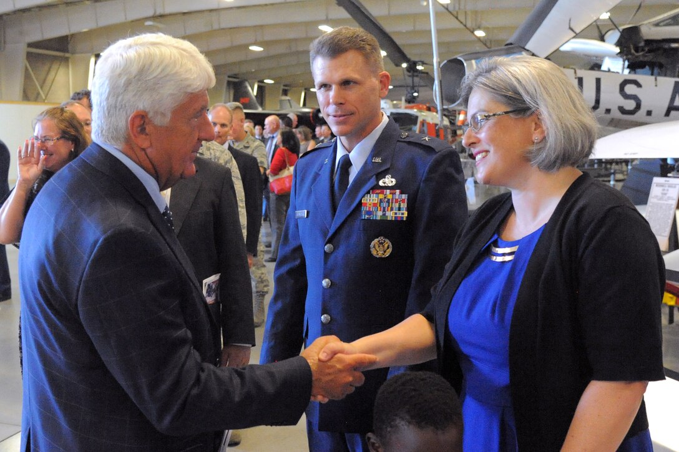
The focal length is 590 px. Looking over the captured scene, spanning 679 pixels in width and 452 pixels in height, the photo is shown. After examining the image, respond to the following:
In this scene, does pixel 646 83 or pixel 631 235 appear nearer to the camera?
pixel 631 235

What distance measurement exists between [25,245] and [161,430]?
1.49 ft

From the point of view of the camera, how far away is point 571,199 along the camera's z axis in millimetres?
1227

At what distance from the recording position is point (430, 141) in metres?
1.81

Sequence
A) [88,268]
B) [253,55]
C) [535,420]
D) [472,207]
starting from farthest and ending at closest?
[253,55], [472,207], [535,420], [88,268]

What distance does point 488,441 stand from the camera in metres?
1.31

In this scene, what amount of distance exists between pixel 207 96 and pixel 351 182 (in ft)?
2.16

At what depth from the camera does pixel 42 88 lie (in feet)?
58.0

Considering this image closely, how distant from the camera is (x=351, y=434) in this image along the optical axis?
5.78ft

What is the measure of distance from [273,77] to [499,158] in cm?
2840

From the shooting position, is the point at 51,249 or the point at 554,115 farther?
the point at 554,115

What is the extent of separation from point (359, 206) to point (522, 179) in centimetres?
55

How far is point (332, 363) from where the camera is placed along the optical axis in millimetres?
1369

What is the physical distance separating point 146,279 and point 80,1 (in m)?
16.2

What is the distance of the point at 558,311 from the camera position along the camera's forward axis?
1169 millimetres

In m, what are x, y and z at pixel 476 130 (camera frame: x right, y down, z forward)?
(0.33, -0.23, 1.41)

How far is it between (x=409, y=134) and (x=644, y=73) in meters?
8.02

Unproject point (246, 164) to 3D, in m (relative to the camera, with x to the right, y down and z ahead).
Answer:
(-0.71, -0.47, 4.51)

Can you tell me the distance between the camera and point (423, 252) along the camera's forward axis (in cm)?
169

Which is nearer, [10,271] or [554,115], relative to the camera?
[554,115]

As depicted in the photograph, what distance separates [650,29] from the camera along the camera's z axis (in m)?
7.66

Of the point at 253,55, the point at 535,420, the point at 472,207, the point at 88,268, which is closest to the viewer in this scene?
the point at 88,268

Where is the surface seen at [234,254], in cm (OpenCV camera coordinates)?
(-38, 10, 214)
